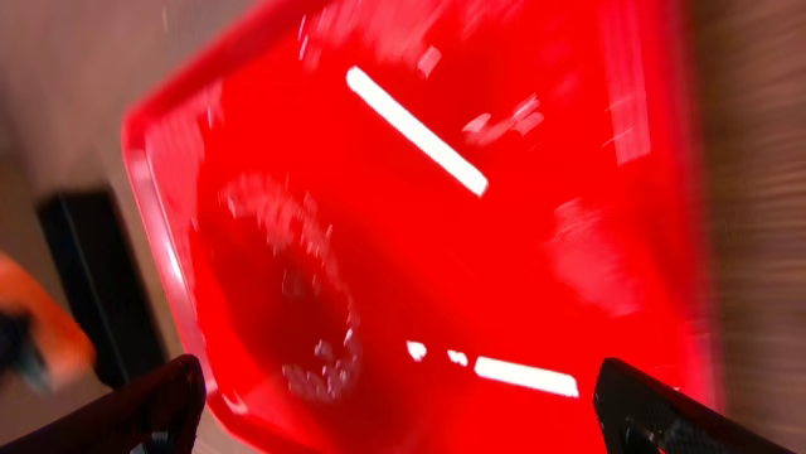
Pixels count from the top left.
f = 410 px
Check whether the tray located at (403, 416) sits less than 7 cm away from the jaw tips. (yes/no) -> No.
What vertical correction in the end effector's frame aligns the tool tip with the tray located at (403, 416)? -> Down: 12.4 cm.
